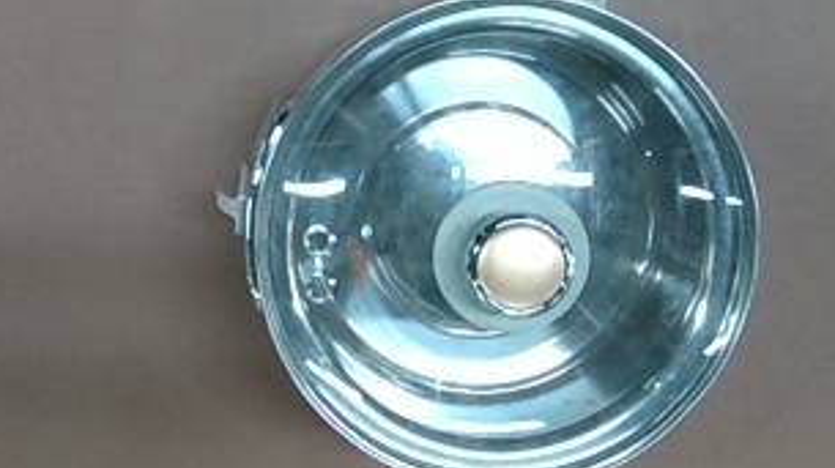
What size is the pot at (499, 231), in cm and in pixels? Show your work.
Physical span ~ 24.3 cm
Edge pixels: (311, 400), (700, 80)
Apparent span = sqrt((700 - 311)**2 + (400 - 80)**2) = 504 px
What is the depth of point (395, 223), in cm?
56.3
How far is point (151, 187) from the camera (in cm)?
63.5
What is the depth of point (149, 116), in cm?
63.2
